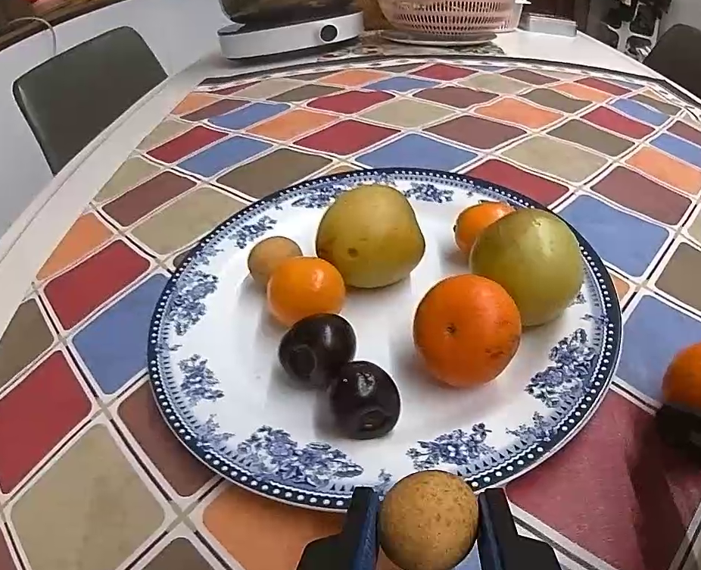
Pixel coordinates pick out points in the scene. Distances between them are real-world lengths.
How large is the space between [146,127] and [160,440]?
468mm

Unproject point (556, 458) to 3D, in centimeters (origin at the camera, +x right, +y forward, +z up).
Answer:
(7.5, 14.9, -6.2)

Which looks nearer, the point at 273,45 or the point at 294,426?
the point at 294,426

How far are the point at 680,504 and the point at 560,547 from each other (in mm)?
53

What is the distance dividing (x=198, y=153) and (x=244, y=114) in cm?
9.8

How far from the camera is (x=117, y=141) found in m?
0.508

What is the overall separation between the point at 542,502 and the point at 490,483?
25mm

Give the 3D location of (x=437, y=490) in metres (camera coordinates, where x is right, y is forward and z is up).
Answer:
(0.020, 0.100, -0.048)

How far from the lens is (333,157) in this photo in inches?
14.03

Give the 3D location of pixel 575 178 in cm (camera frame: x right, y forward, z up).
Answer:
(16.0, 30.9, 8.5)

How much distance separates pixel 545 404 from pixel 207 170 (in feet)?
1.066

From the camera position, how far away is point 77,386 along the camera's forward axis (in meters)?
0.208

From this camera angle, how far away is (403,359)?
0.623 feet

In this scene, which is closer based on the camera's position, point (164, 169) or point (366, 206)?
point (366, 206)

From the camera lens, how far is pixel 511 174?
0.315 m

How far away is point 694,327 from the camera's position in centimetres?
19.0

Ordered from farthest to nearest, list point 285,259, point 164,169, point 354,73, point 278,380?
point 354,73, point 164,169, point 285,259, point 278,380

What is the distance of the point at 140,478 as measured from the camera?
0.165 m

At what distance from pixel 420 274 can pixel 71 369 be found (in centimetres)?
19.3

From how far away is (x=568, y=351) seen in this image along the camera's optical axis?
0.571 ft

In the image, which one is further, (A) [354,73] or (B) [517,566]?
(A) [354,73]

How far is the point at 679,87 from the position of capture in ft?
1.939

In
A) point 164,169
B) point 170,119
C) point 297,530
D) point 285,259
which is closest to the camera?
point 297,530
